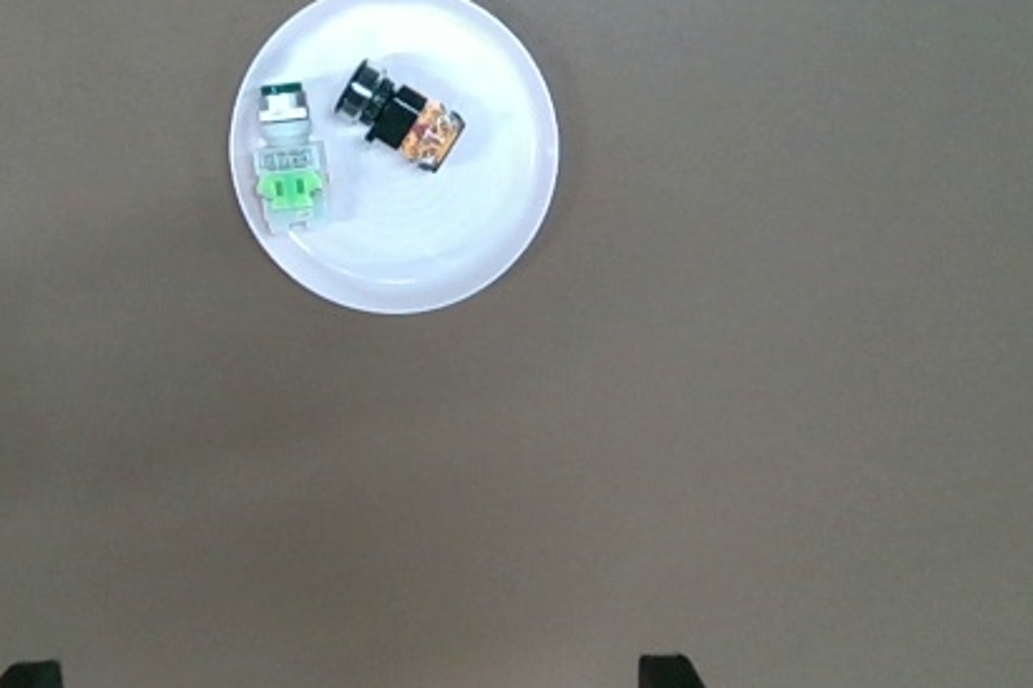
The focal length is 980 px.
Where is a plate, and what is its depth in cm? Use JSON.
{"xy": [413, 242], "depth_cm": 57.0}
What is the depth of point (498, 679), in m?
0.648
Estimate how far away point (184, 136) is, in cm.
56.2
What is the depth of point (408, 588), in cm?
63.2
